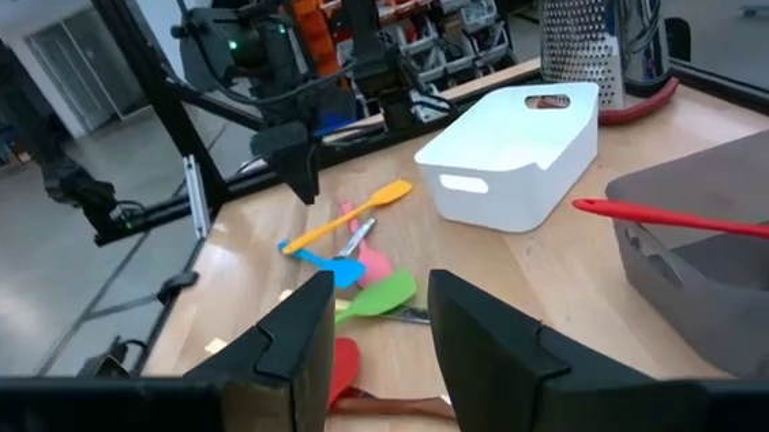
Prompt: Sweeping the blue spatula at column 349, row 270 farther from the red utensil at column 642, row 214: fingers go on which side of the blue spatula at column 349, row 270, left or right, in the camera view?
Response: right

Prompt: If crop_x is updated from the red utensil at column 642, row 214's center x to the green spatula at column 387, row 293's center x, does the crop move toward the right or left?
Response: left

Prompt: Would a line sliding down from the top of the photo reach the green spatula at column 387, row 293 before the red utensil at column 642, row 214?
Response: no

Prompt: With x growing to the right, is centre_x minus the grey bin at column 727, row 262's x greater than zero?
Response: no

